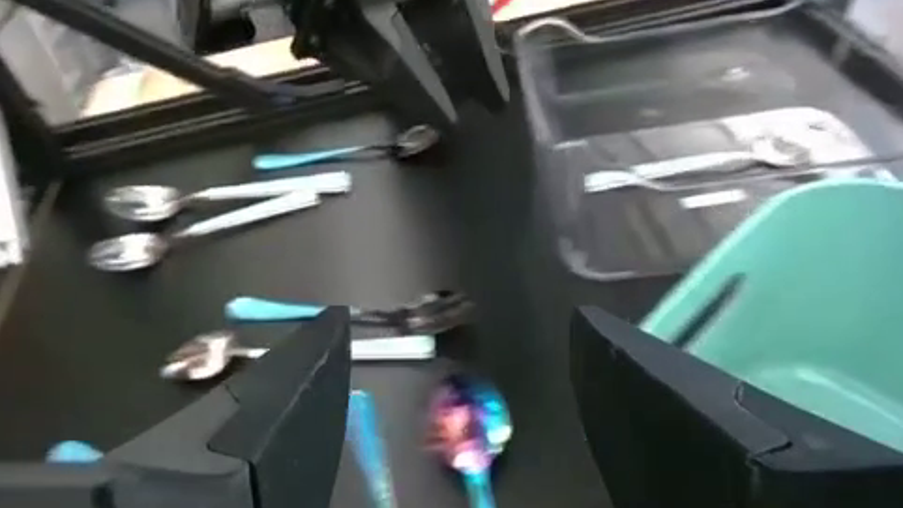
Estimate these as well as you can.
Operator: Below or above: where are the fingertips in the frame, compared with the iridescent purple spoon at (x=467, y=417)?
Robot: Above.
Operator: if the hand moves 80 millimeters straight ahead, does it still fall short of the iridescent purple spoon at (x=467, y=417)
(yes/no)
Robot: Yes.
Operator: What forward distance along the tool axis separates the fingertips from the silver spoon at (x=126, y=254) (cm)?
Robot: 34.7
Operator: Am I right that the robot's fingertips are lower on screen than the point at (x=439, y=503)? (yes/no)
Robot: No.
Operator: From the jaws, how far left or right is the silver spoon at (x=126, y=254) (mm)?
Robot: left: 241
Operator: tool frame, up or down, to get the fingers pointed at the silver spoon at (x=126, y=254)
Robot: down
